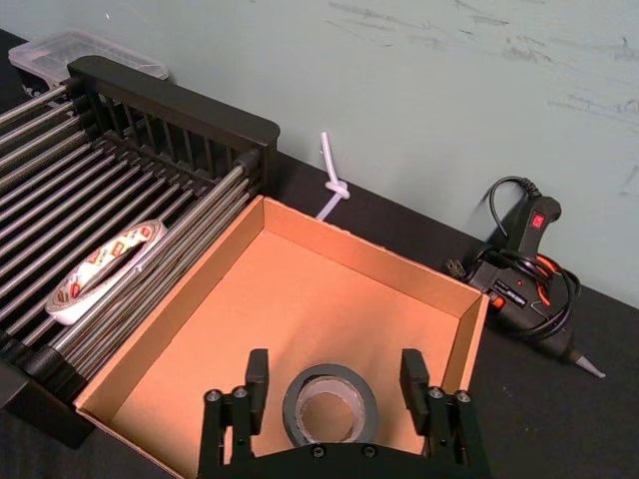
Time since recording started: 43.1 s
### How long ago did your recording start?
43.1 seconds ago

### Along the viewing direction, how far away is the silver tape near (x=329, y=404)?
268 millimeters

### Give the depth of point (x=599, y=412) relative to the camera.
282 millimeters

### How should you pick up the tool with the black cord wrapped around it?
By its handle, avoiding the metal tip.

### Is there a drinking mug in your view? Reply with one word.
No

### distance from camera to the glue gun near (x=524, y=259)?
298 millimeters

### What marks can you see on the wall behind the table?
The pale wall has dark scuffs and scratches on it, mostly toward the upper right.

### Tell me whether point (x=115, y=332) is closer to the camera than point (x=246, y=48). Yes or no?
Yes

